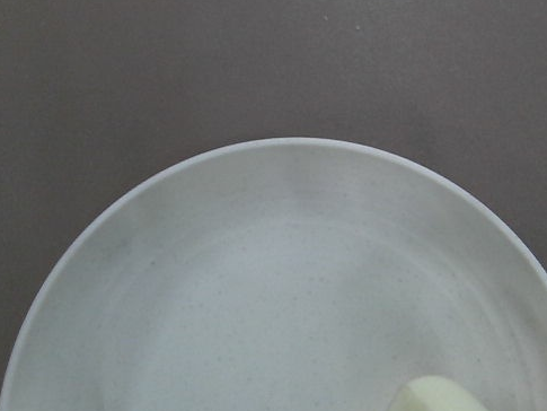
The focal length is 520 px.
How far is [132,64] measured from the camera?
23.1 centimetres

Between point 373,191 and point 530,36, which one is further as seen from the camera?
point 530,36

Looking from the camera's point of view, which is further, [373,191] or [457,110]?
[457,110]

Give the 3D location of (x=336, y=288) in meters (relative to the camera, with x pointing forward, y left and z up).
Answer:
(0.199, -0.024, -0.032)

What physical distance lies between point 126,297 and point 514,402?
14.7cm

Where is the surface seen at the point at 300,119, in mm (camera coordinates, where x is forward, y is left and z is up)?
(219, -11, 36)

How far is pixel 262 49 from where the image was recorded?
8.92 inches

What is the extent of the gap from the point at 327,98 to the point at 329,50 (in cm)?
2.2

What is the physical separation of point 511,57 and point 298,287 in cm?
13.2

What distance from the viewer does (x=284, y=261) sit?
20.2 centimetres

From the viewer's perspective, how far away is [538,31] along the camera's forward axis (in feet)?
0.71

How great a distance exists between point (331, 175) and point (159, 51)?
9.8cm

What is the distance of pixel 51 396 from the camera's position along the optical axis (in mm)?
186

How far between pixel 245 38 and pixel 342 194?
8.5cm

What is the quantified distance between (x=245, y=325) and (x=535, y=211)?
123 millimetres

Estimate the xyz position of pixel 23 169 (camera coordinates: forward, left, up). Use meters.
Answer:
(0.226, 0.105, 0.015)

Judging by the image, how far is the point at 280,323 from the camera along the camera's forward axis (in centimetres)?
19.9

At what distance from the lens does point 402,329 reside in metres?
0.19

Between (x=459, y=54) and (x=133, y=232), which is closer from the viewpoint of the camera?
(x=133, y=232)

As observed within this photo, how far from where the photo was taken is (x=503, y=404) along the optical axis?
0.18 meters

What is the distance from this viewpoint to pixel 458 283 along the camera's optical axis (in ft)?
0.63
